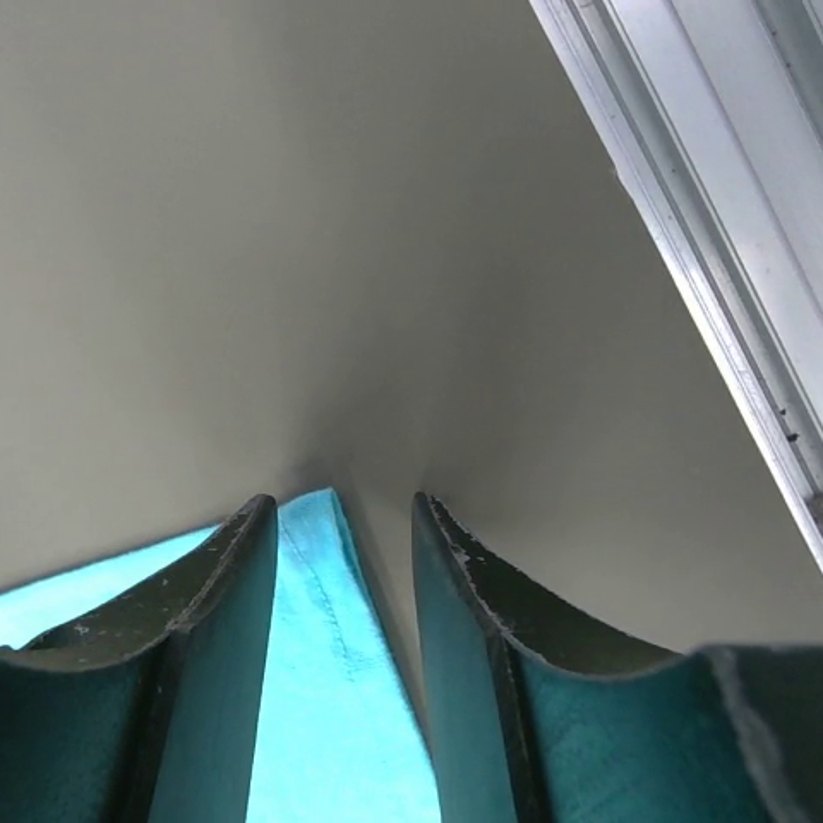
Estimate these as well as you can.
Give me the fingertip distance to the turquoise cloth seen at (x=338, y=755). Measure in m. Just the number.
0.076
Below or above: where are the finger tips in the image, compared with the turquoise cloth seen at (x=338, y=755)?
above
